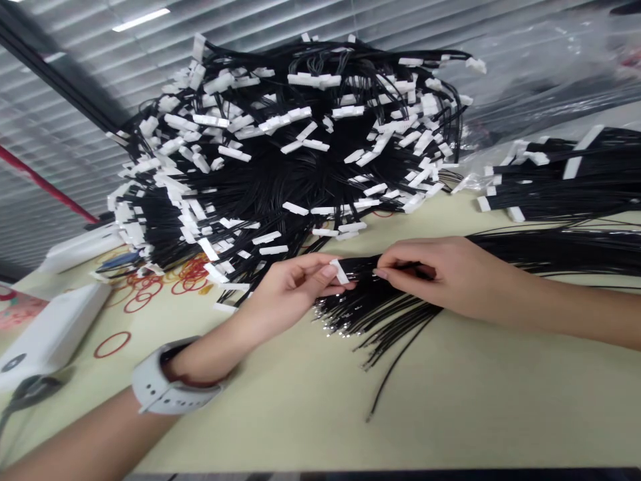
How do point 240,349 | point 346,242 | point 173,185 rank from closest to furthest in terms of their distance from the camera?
point 240,349 < point 173,185 < point 346,242

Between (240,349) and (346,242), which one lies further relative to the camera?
(346,242)

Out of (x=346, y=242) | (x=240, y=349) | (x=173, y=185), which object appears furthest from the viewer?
(x=346, y=242)

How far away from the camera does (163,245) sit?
36.5 centimetres

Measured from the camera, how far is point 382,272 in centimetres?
17.8

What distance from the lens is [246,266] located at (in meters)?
0.255

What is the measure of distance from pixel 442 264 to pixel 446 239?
1.13 inches

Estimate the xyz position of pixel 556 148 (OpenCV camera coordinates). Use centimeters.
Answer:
(28.7, -14.7, 23.8)

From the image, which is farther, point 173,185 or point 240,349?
point 173,185

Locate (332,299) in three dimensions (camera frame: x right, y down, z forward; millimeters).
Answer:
(13, 80, 213)

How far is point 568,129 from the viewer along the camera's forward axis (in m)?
0.268

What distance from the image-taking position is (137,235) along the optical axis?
342 millimetres

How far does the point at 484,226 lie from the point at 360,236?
5.74 inches

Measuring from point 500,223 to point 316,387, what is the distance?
0.281 meters

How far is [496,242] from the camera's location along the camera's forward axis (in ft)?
0.677

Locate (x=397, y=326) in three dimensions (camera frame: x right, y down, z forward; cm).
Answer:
(6.6, 9.6, 17.4)

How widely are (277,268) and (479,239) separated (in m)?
0.214

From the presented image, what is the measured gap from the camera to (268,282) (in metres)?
0.179

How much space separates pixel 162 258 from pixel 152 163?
0.221 metres

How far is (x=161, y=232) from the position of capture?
0.364m

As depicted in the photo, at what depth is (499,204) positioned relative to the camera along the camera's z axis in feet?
0.786

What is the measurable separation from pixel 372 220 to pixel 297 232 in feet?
0.370
